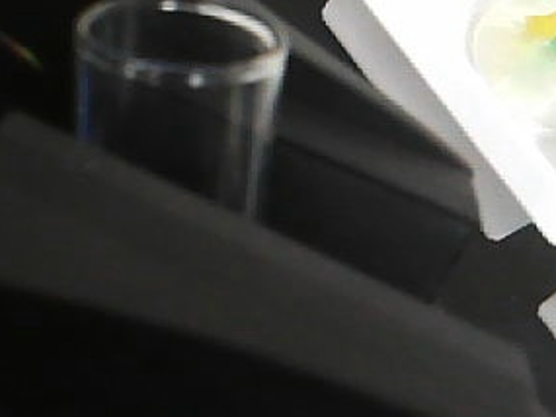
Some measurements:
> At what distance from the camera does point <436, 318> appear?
7.5 centimeters.
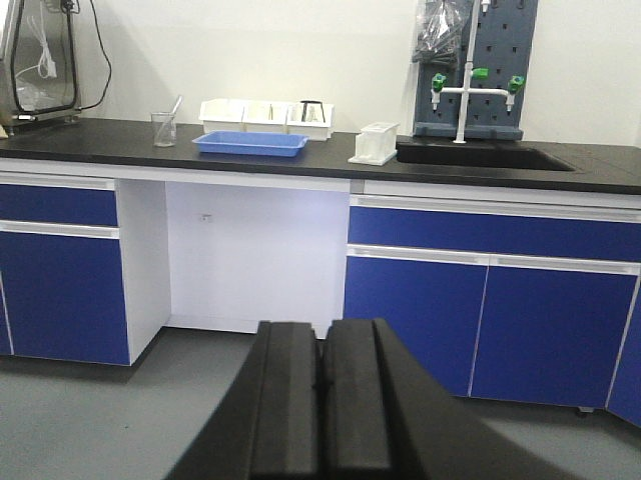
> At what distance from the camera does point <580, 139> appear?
193.2 centimeters.
